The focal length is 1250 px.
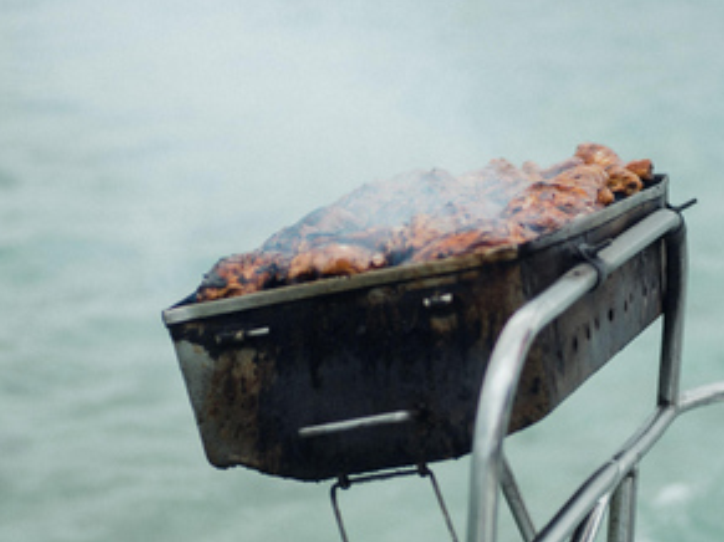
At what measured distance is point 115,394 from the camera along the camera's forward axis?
367 inches

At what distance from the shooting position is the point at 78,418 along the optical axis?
8748mm

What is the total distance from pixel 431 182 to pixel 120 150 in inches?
675

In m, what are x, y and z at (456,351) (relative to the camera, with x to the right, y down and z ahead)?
(0.12, 0.10, 1.51)

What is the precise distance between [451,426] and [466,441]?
32mm

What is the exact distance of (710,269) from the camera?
13799 mm

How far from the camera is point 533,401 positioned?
1499mm

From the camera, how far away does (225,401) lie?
5.14 ft

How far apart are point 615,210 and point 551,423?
725 centimetres

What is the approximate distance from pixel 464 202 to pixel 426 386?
1.14 ft

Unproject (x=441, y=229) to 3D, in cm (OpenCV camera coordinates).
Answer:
(11, -5, 164)

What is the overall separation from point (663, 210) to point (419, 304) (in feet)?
1.58

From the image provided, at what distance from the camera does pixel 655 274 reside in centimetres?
188

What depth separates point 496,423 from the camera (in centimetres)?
122

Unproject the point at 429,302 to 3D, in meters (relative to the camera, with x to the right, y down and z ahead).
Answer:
(0.08, 0.04, 1.51)

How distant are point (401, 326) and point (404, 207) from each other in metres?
0.36

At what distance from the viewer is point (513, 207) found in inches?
67.2

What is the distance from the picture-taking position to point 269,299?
153 cm
